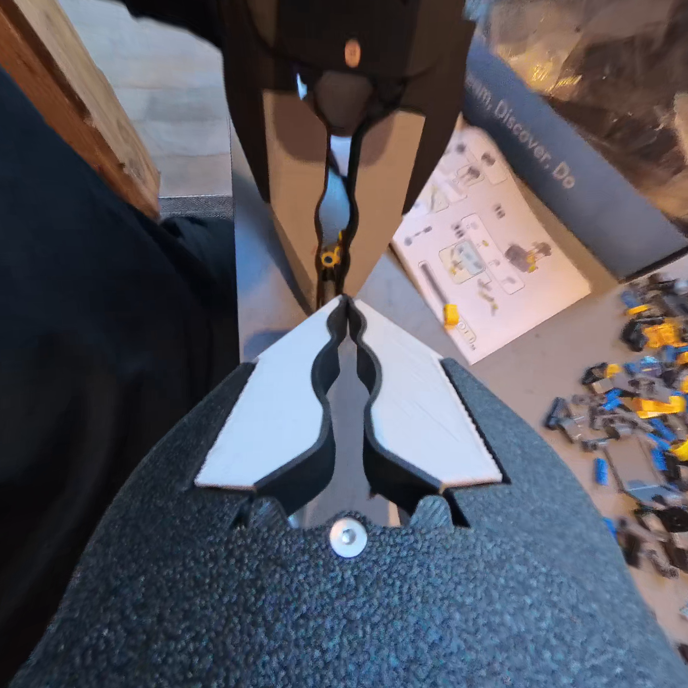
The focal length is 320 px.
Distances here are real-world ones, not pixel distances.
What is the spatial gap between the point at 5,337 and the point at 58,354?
16 mm

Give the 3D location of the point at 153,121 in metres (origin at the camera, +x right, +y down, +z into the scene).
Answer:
(-0.661, -0.774, 1.100)

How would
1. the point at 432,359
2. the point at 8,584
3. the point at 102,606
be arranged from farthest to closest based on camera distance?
the point at 8,584
the point at 432,359
the point at 102,606

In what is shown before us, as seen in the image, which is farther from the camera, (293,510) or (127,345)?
(127,345)

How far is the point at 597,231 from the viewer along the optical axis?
0.245 m

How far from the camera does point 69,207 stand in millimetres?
151

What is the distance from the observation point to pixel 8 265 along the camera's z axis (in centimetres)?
12.1

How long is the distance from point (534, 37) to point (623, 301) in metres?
0.221

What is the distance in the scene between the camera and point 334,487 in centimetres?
19.1

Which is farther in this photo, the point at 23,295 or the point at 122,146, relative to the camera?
the point at 122,146

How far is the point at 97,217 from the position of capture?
16.5 centimetres

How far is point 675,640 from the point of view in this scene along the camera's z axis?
183mm

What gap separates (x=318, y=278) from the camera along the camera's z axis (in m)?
0.164

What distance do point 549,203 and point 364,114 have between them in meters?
0.209

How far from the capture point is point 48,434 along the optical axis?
0.124 m

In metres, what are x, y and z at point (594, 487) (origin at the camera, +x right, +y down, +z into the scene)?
(0.160, 0.091, 0.203)

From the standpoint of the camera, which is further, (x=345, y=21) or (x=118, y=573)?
(x=345, y=21)

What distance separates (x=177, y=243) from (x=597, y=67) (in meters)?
0.346

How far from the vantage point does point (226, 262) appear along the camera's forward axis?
36.6 cm

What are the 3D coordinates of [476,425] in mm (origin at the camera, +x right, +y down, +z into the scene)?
(32, 19, 76)

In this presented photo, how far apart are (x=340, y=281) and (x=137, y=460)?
132mm

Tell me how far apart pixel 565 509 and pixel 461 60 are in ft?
0.487

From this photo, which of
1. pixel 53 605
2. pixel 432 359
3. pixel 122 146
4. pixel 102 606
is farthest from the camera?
pixel 122 146
